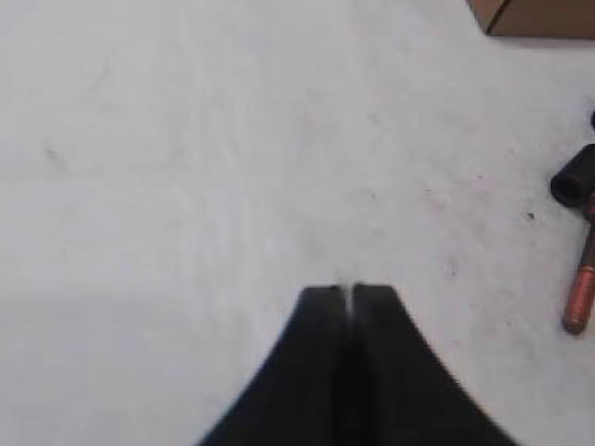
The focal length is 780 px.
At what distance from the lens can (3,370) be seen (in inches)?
9.62

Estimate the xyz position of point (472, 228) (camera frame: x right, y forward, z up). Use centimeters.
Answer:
(7.4, 32.8, -0.2)

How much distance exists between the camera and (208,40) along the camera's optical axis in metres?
0.339

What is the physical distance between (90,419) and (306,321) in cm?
15.9

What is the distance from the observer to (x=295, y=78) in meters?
0.343

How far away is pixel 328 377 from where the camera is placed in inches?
3.60

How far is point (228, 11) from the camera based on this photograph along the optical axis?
35.3cm

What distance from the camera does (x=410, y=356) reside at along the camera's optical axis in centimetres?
9.5

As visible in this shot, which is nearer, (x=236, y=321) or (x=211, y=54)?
(x=236, y=321)

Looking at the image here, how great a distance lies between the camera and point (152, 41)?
1.080 ft

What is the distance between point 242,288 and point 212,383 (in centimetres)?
3.5

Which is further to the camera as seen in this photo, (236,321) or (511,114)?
(511,114)

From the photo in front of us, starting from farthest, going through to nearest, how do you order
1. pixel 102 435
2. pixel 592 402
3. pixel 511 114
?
1. pixel 511 114
2. pixel 592 402
3. pixel 102 435

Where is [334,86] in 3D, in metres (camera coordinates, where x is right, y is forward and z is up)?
(0.017, 0.349, 0.062)

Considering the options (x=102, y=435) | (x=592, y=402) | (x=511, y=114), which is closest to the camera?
(x=102, y=435)

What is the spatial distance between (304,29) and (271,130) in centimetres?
6.7

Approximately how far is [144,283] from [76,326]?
2.6 cm

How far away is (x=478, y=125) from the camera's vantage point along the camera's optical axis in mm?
363

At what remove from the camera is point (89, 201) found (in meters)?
0.281

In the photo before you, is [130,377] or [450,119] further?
[450,119]

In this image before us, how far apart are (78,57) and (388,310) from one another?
24.1 centimetres

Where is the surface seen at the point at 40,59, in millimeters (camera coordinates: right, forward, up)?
(-100, 308, 64)

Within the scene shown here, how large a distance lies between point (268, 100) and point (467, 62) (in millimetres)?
116
